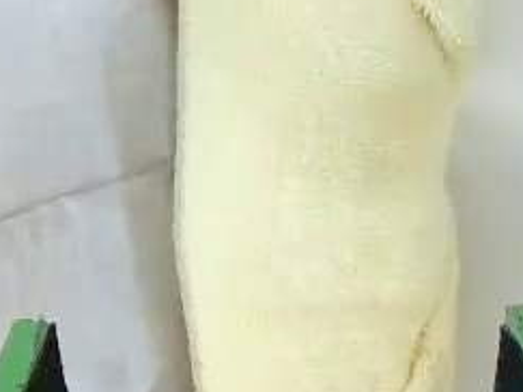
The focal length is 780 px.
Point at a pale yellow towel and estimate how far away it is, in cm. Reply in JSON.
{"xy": [326, 171], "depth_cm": 18.7}
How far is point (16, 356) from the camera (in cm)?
12.2
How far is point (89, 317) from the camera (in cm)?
22.5
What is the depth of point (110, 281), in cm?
23.2
